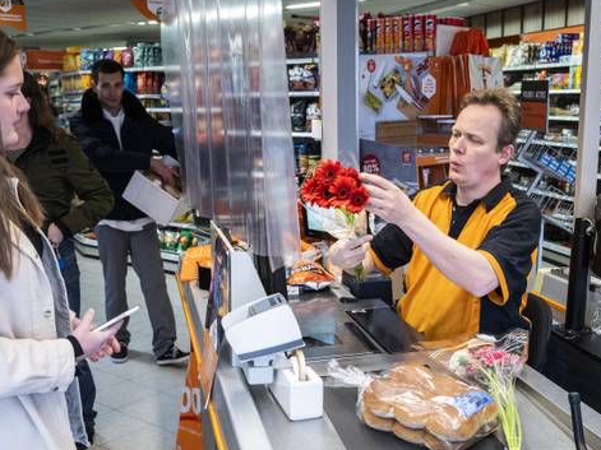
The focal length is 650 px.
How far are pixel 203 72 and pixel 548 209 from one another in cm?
635

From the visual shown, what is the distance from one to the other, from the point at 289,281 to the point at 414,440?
1.20 meters

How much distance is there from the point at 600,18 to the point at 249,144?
1.72m

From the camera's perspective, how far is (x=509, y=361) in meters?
1.60

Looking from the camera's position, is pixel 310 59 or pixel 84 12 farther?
pixel 84 12

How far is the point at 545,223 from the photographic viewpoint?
7.80 meters

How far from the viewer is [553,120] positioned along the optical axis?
8011 mm

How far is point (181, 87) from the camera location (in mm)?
2546

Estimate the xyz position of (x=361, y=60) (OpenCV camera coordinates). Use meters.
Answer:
(0.33, -0.90, 3.59)

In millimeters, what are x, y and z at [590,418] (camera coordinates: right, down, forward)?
(639, 429, 1458)

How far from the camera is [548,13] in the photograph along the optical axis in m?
10.3

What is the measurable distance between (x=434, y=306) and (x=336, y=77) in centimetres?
134

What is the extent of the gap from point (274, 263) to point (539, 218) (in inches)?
34.3

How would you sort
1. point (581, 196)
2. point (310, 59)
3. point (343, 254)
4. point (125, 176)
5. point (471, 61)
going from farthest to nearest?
point (310, 59), point (125, 176), point (471, 61), point (581, 196), point (343, 254)

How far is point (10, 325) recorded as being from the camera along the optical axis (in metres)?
1.40

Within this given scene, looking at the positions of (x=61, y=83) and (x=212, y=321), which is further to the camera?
(x=61, y=83)

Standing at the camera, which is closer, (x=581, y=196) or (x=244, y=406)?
(x=244, y=406)

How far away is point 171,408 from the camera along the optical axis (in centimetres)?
378

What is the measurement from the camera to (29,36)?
15029 millimetres

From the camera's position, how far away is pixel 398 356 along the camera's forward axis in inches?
69.3

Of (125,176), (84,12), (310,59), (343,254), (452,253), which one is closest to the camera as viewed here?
(452,253)

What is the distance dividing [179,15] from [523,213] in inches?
54.0

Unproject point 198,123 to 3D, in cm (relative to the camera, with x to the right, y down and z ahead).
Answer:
(-36, -36, 230)
